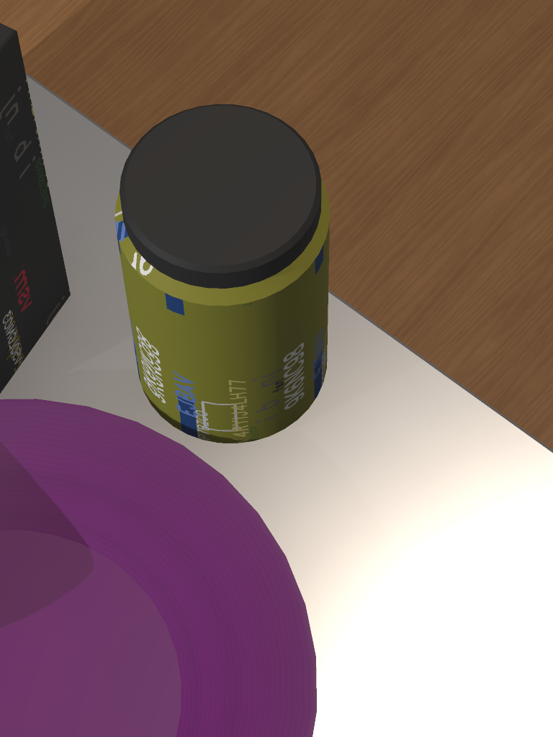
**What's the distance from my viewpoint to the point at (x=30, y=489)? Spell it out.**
eight hundred thirty-seven millimetres

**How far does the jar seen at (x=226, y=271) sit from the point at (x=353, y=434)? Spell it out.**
one hundred forty-eight millimetres

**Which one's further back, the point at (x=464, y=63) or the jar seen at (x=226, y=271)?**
the point at (x=464, y=63)

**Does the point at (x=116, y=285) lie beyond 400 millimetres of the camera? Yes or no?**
yes

